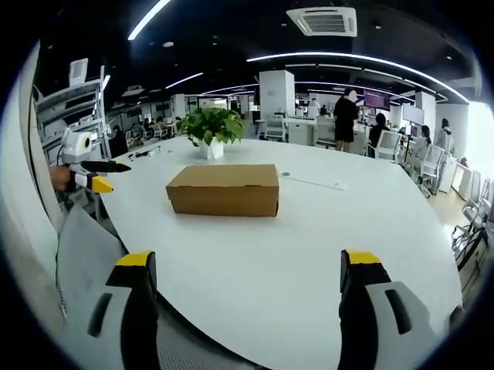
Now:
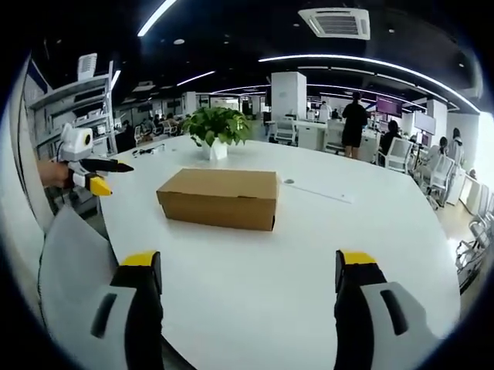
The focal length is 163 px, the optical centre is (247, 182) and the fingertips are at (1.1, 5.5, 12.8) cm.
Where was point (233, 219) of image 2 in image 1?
[239, 208]
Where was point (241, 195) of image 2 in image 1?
[248, 184]
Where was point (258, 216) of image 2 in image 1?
[263, 204]
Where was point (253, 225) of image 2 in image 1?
[257, 212]
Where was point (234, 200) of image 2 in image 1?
[241, 189]
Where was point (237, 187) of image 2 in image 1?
[241, 179]
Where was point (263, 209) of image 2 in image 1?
[267, 196]
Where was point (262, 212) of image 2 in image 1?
[265, 199]
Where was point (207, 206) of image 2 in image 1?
[215, 198]
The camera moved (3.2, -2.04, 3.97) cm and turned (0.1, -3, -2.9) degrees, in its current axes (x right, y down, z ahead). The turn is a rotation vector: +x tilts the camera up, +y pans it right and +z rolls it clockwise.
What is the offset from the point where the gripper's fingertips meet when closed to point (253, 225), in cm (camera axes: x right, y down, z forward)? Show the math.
In image 1: (257, 212)
Lens distortion: small
With the camera's turn undone = (257, 212) rotated by (-0.1, 3, 2.9) degrees = (264, 213)
Shift in y = 213 - 225 = -12 px
Pixels from centre = 213 - 182 = 31 px
Depth = (focal length * move down - pixels from centre * move ahead) / shift = (163 * (-2.04) - 31 * 3.97) / (-12) = (-332.52 - 123.07) / (-12) = -455.59 / (-12) = 38.0 cm
Right of the camera ~ 1.5 cm
Down from the camera ~ 10.4 cm
Offset = (right, down, depth) - fingertips = (1.5, 10.4, 38.0) - (1.1, 5.5, 12.8) = (0.4, 4.9, 25.2) cm
Would closing now pinch that exact spot? no
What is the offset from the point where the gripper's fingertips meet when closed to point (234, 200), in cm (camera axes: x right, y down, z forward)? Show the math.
In image 1: (241, 189)
Lens distortion: small
With the camera's turn undone = (241, 189) rotated by (-0.1, 3, 2.9) degrees = (249, 189)
Shift in x = 249 - 234 = 15 px
Pixels from centre = 249 - 247 = 2 px
Depth = (focal length * move right - pixels from centre * move ahead) / shift = (163 * 3.2 - 2 * 3.97) / 15 = (521.6 - 7.94) / 15 = 513.66 / 15 = 34.2 cm
Right of the camera = (x - centre x) * depth / focal length = (234 - 247) * 34.2 / 163 = -2.7 cm
Down from the camera = (y - centre y) * depth / focal length = (200 - 182) * 34.2 / 163 = 3.8 cm
Offset = (right, down, depth) - fingertips = (-2.7, 3.8, 34.2) - (1.1, 5.5, 12.8) = (-3.8, -1.7, 21.4) cm
Would closing now pinch that exact spot? no
